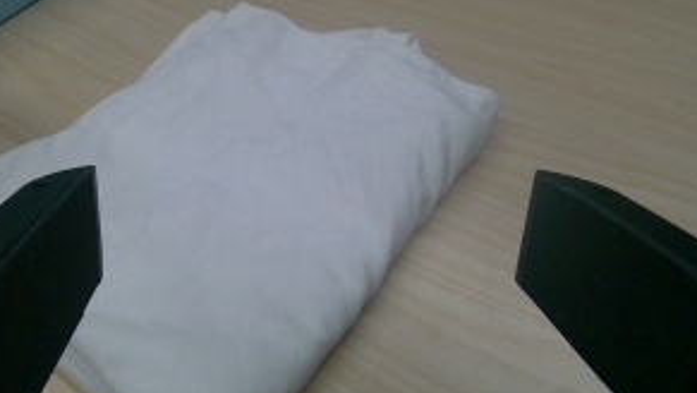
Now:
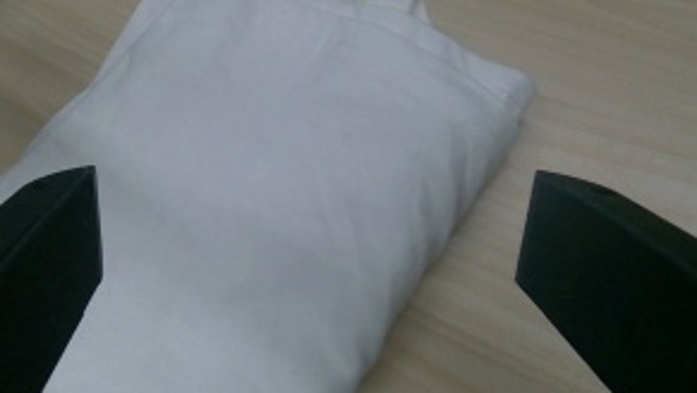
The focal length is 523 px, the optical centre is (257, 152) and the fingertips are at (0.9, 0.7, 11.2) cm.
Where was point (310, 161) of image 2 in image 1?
[325, 139]
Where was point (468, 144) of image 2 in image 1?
[453, 128]
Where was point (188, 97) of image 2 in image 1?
[223, 92]
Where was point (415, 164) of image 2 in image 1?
[413, 140]
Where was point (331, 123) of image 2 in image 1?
[344, 113]
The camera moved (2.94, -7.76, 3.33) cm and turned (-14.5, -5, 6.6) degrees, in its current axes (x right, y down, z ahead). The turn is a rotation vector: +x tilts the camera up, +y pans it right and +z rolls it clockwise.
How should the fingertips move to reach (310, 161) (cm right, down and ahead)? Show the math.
Same point in image 1: (325, 139)
Lens distortion: small
Corrected for the turn = (325, 139) rotated by (14.5, 5, -6.6) degrees = (366, -9)
Parallax in y = -9 − 161 = -170 px
Pixels from centre = -9 − 152 = -161 px
Depth = (focal length × move down − pixels from centre × move ahead) / parallax = (523 × (-7.76) − (-161) × 3.33) / (-170) = (-4058.48 − (-536.13)) / (-170) = -3522.35 / (-170) = 20.7 cm
Right of the camera = (x − centre x) × depth / focal length = (310 − 257) × 20.7 / 523 = 2.1 cm
Down from the camera = (y − centre y) × depth / focal length = (161 − 152) × 20.7 / 523 = 0.4 cm
From the fingertips = (right, down, depth) − fingertips = (2.1, 0.4, 20.7) − (0.9, 0.7, 11.2) = (1.2, -0.3, 9.5) cm
If I closed now, would that point be between the fingertips? no
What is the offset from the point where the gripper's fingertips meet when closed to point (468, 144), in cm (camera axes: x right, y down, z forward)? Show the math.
Same point in image 1: (453, 128)
Lens distortion: small
Corrected for the turn = (453, 128) rotated by (14.5, 5, -6.6) degrees = (506, -41)
Parallax in y = -41 − 144 = -185 px
Pixels from centre = -41 − 152 = -193 px
Depth = (focal length × move down − pixels from centre × move ahead) / parallax = (523 × (-7.76) − (-193) × 3.33) / (-185) = (-4058.48 − (-642.69)) / (-185) = -3415.79 / (-185) = 18.5 cm
Right of the camera = (x − centre x) × depth / focal length = (468 − 257) × 18.5 / 523 = 7.5 cm
Down from the camera = (y − centre y) × depth / focal length = (144 − 152) × 18.5 / 523 = -0.3 cm
From the fingertips = (right, down, depth) − fingertips = (7.5, -0.3, 18.5) − (0.9, 0.7, 11.2) = (6.6, -1.0, 7.3) cm
If I closed now, would that point be between the fingertips? no
